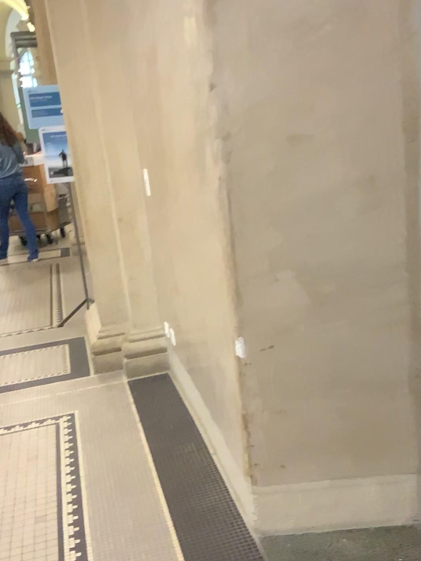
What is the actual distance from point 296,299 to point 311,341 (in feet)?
0.51

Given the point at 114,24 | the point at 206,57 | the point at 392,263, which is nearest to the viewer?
the point at 206,57

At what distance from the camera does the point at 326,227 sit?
2008 mm

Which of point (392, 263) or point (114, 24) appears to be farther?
point (114, 24)

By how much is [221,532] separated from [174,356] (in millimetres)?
1344

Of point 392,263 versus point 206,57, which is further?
point 392,263

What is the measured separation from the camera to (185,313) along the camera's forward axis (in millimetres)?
2899

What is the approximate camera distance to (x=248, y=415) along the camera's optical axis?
86.0 inches

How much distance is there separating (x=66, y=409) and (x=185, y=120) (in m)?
1.95

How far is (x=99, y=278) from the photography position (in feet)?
13.1

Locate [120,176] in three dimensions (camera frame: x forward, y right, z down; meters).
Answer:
(3.71, -0.52, -0.60)

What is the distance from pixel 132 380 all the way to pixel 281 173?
221cm

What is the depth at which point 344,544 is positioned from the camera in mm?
2178

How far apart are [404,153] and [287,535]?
138 cm

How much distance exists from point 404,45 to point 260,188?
593mm

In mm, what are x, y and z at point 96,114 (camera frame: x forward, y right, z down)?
(3673, -650, -949)

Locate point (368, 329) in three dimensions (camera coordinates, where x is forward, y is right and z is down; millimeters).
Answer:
(2086, 522, 161)

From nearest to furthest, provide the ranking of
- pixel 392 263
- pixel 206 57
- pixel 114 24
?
pixel 206 57 < pixel 392 263 < pixel 114 24

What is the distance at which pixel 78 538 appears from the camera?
238 cm

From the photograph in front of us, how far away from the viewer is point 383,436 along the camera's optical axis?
2.19m

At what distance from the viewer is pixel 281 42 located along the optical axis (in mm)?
1872

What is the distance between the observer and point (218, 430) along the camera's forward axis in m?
2.58
